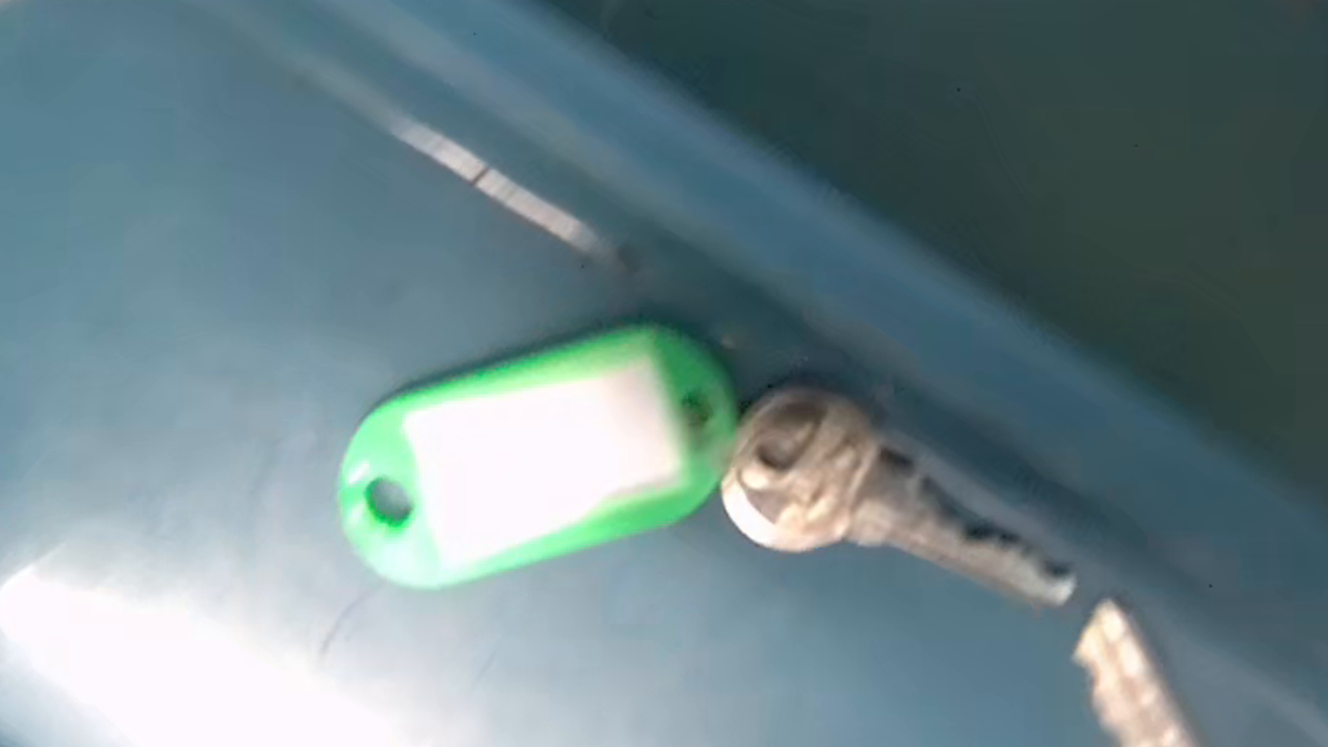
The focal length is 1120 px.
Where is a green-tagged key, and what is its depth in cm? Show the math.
Position in the image: (662, 453)
Edges: (340, 514), (736, 397)
Size in the image = √((736 - 340)² + (514 - 397)²) = 413 px
True size ≈ 4.9 cm
Depth = focal length × true size / size in the image = 1120 × 4.9 / 413 = 13.3 cm
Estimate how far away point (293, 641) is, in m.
0.14
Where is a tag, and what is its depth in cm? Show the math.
Position in the image: (539, 453)
Edges: (340, 514), (737, 396)
Size in the image = √((737 - 340)² + (514 - 396)²) = 414 px
True size ≈ 4.9 cm
Depth = focal length × true size / size in the image = 1120 × 4.9 / 414 = 13.3 cm
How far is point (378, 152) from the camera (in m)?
0.14
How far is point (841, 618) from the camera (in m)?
0.14
